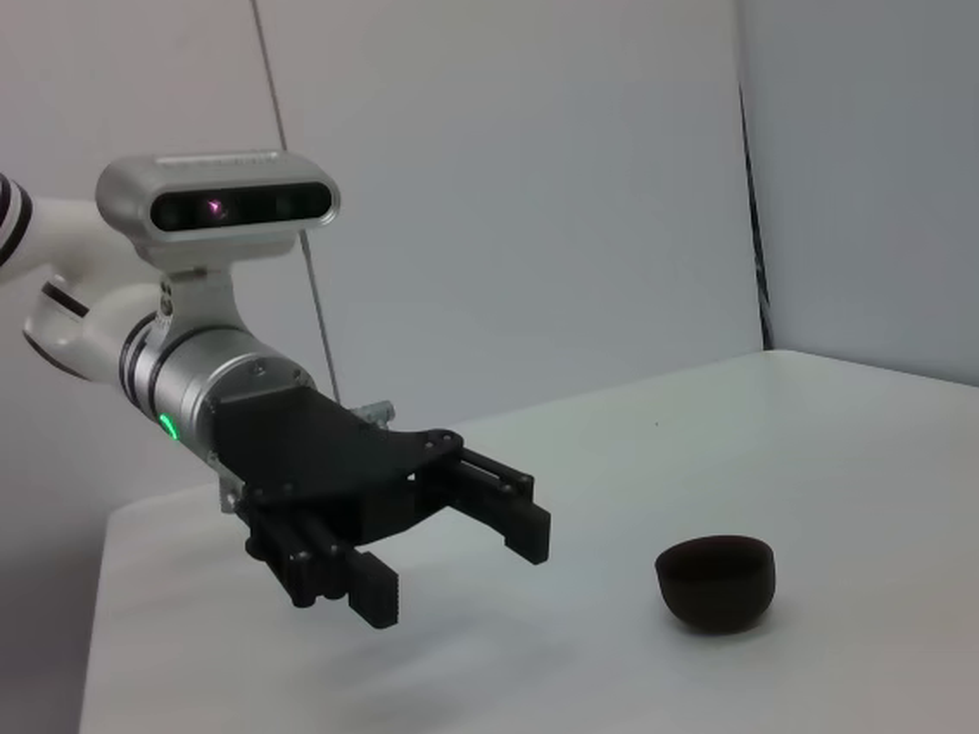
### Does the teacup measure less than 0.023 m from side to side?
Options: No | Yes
No

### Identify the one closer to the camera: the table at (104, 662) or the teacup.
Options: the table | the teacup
the teacup

